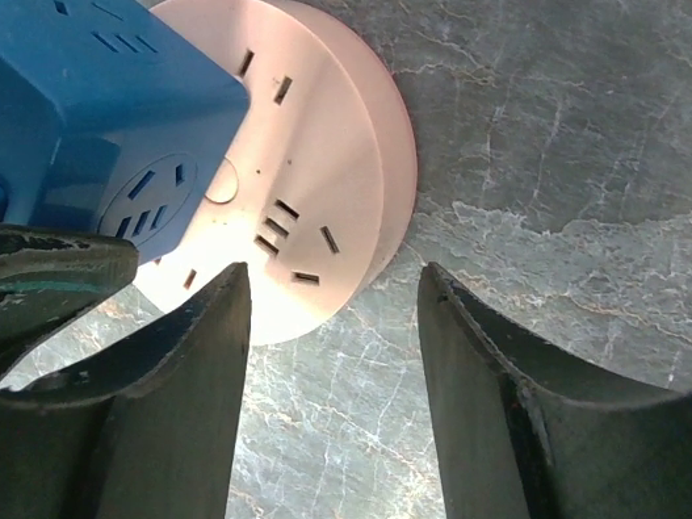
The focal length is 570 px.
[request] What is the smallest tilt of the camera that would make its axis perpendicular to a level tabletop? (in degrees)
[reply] 30
